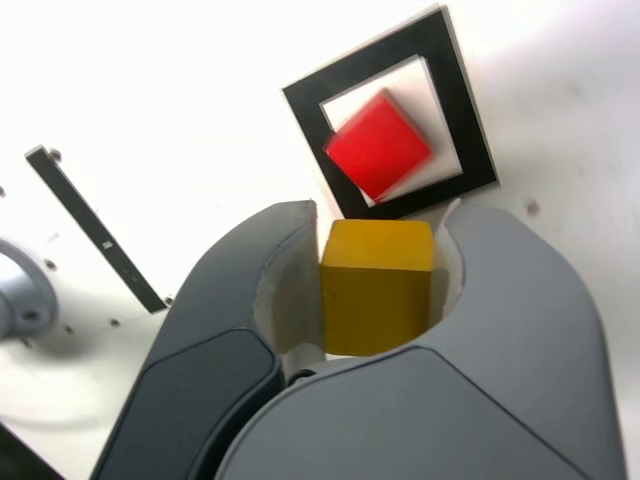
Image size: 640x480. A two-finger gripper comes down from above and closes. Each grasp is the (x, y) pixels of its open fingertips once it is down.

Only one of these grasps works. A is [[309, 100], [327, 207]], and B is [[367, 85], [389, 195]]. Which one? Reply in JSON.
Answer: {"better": "B", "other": "slips"}

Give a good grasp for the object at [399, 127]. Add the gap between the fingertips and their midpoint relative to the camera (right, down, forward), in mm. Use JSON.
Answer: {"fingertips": [[340, 100], [414, 181]], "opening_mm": 66, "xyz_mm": [36, -58, 230]}

